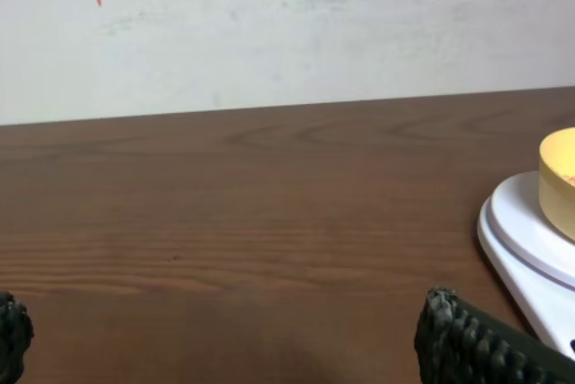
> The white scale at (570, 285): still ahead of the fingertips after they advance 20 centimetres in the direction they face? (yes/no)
No.
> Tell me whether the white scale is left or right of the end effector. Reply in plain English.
Right!
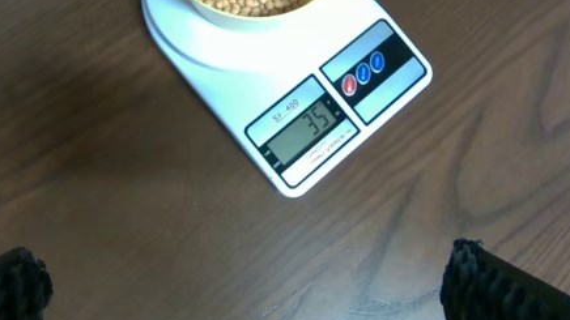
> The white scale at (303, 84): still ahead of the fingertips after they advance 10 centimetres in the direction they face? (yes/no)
Yes.
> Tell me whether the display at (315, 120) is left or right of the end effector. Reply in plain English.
Right!
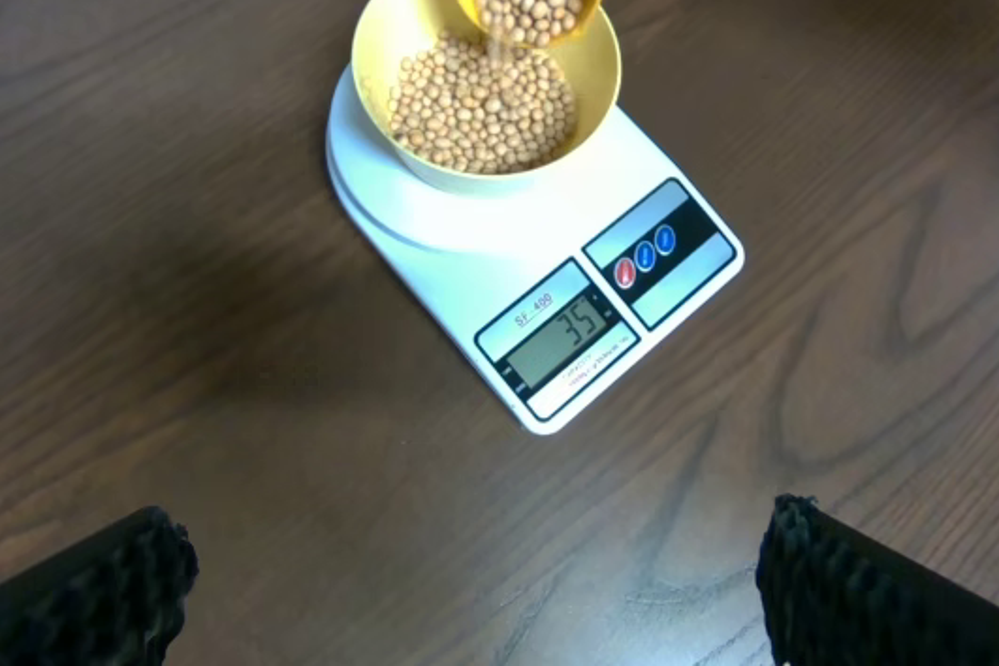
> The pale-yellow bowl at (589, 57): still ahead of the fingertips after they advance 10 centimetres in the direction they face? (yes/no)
Yes.
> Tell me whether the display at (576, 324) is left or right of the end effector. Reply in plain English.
Right!
